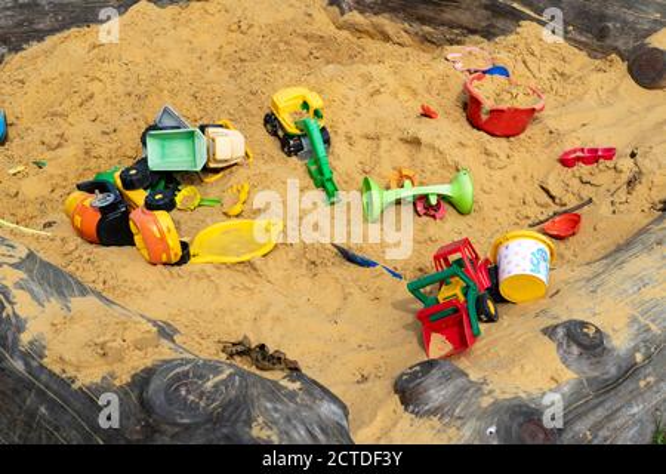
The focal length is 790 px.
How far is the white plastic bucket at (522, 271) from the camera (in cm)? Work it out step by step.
Edge pixels: (522, 230), (522, 303)
Real size ≈ 28.1 cm
Size in the image = 303 - 230 = 73 px
Distance from the camera = focal length · real size / size in the image = 790 · 28.1 / 73 = 304.1 cm
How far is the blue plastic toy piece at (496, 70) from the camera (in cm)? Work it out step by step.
Edge pixels: (483, 71), (510, 74)
Real size ≈ 15.6 cm
Size in the image = √((510 - 483)² + (74 - 71)²) = 27 px
Distance from the camera = focal length · real size / size in the image = 790 · 15.6 / 27 = 456.4 cm
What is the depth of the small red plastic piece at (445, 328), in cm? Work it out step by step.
Edge pixels: (438, 303), (453, 355)
Real size ≈ 19.2 cm
Size in the image = √((453 - 438)² + (355 - 303)²) = 54 px
Distance from the camera = focal length · real size / size in the image = 790 · 19.2 / 54 = 280.9 cm
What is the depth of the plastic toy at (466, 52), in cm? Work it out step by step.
Edge pixels: (444, 58), (490, 58)
Real size ≈ 28.1 cm
Size in the image = 490 - 444 = 46 px
Distance from the camera = focal length · real size / size in the image = 790 · 28.1 / 46 = 482.6 cm
